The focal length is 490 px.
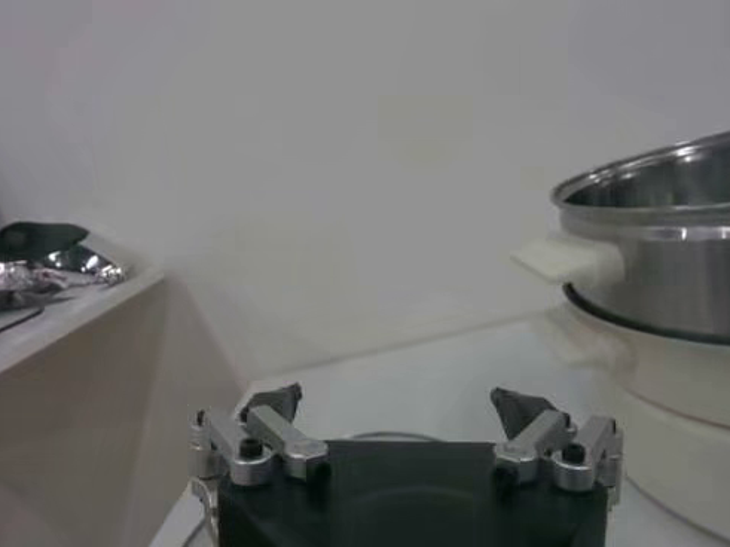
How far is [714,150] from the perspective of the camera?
0.425 meters

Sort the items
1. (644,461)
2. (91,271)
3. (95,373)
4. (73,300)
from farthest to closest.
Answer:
(95,373)
(91,271)
(73,300)
(644,461)

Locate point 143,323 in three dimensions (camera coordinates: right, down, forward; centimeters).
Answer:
(-34.2, 7.7, 76.5)

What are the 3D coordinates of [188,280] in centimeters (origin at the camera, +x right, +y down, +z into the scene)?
(-26.5, 1.0, 74.1)

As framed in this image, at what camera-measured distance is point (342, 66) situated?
0.647 meters

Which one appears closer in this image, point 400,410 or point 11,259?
point 400,410

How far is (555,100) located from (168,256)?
585 mm

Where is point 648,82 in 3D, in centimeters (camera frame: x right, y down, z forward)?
(36.4, -24.5, 61.2)

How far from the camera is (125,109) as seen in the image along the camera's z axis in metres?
0.686

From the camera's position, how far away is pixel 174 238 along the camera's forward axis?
726 mm

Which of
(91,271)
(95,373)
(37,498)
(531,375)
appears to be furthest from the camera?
(37,498)

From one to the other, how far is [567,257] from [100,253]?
2.049 ft

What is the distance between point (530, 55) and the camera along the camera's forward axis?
62.0cm

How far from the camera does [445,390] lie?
0.584 meters

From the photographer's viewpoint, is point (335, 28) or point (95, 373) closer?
point (335, 28)

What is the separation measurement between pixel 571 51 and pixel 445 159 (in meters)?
0.207

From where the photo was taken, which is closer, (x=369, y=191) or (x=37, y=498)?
(x=369, y=191)

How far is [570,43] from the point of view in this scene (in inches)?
24.07

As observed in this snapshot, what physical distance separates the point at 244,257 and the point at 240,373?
0.617 ft

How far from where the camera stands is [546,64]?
0.621 meters

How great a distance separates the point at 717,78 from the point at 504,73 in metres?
0.266

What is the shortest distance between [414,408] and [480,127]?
37.4 cm

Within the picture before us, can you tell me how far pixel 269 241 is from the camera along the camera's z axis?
715 mm
